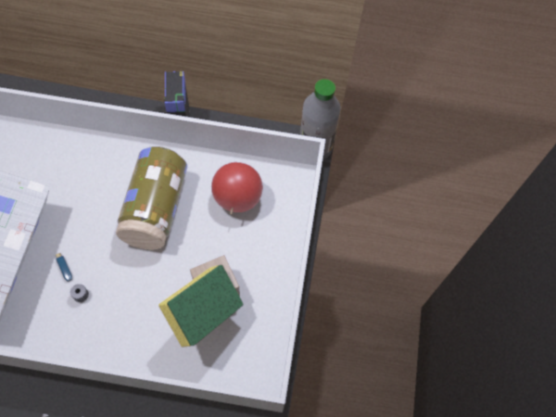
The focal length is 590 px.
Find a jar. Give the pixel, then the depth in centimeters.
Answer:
(151, 198), 85.6 centimeters

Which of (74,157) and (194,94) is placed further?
(194,94)

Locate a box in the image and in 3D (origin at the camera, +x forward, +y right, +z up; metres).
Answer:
[176, 94], at (0.920, -0.158, 0.177)

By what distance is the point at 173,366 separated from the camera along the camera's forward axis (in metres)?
0.825

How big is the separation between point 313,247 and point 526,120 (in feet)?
4.774

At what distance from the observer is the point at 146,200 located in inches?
33.61

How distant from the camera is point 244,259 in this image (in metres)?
0.901

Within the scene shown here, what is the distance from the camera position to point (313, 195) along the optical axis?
87.2cm

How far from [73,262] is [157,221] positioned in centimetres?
15.2

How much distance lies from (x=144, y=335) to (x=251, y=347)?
0.154 meters

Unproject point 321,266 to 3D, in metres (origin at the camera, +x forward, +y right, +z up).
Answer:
(1.786, 0.131, -0.175)

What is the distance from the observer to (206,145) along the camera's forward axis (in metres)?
0.982

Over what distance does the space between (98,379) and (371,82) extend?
5.195 feet

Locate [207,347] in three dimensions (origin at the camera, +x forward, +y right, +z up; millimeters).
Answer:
(838, -100, -197)

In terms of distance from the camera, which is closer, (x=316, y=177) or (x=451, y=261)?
(x=316, y=177)

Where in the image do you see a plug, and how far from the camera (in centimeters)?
[64,267], 87.7 centimeters

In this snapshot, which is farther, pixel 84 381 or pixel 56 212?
pixel 56 212

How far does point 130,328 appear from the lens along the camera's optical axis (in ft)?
2.780

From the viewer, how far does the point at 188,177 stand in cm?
96.2

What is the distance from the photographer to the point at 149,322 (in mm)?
852

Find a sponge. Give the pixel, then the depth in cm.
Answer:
(201,306), 77.6 cm
